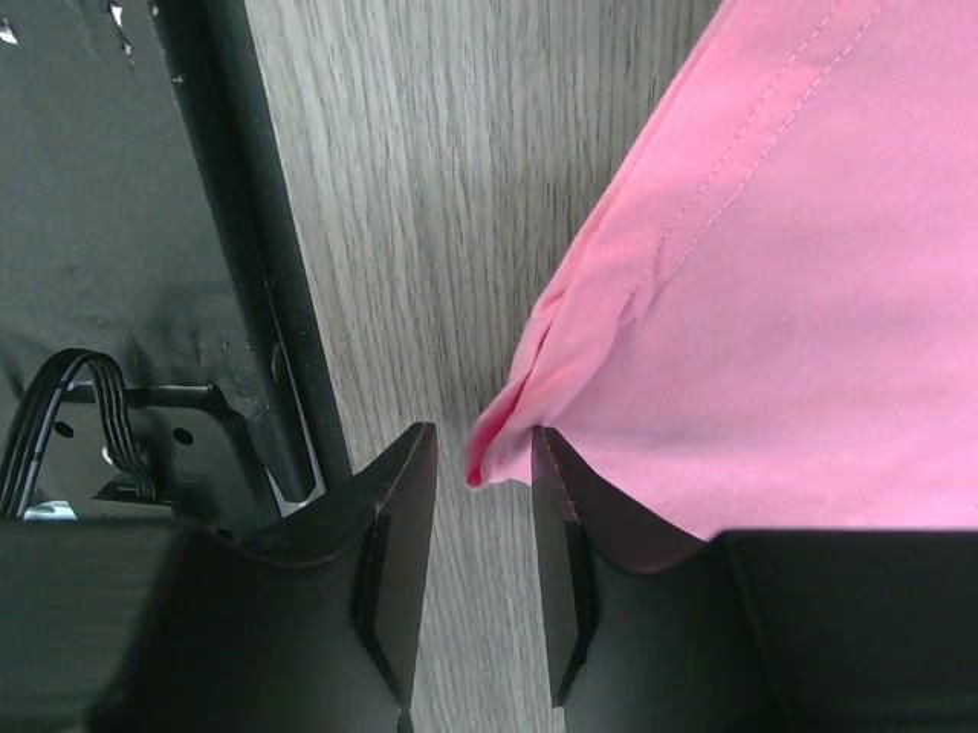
In which direction and by how much should the end effector translate sideways to align with the pink cloth at (749, 342) in cm? No need to be exact.

6 to the right

By how much should the gripper move forward to bring its tips level with the pink cloth at (749, 342) in cm? No need to be exact. Just the number.

1

